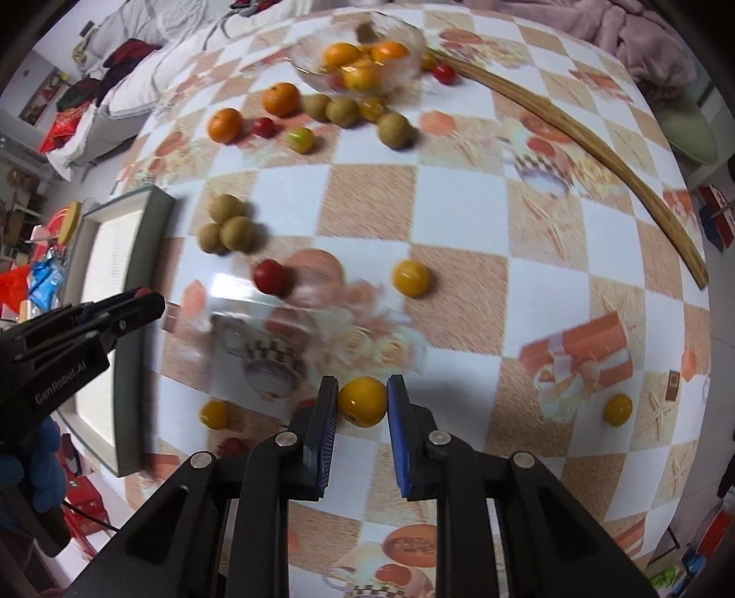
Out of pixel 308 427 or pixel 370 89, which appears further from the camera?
pixel 370 89

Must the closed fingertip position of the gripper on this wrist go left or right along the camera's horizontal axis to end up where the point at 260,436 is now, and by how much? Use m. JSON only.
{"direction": "left", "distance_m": 0.073}

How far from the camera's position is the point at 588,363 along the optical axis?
0.143m

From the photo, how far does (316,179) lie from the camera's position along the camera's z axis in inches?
7.89

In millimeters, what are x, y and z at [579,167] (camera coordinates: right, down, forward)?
(184, -123, 160)

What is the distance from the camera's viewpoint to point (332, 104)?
0.610 ft

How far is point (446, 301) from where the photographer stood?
0.169m

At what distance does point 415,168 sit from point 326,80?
0.358 feet

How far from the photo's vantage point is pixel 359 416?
0.369 feet

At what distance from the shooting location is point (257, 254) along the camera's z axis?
0.200 m

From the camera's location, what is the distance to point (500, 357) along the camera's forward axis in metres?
0.158

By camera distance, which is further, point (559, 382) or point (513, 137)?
point (513, 137)

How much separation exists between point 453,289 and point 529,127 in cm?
17.1

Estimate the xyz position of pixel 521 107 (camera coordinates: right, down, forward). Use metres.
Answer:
(0.148, -0.189, 0.176)

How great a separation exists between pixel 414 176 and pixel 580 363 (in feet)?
0.574

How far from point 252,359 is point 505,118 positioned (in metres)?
0.285

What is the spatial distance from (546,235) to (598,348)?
8.8 cm

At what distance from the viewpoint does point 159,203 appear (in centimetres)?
20.8

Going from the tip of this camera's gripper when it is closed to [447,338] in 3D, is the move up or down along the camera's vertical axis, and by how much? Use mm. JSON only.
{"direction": "up", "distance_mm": 22}

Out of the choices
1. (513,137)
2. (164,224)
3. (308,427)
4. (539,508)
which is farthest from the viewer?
(164,224)

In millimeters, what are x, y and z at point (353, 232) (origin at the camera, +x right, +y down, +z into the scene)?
(-5, -55, 188)

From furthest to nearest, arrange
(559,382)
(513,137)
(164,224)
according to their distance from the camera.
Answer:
(164,224)
(513,137)
(559,382)

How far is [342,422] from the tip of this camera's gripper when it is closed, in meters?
0.055

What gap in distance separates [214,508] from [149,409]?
233 mm

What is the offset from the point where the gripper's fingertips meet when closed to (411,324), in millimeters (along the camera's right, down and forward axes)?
(30, -30, 42)

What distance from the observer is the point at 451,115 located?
187 mm

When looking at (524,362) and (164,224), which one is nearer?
(524,362)
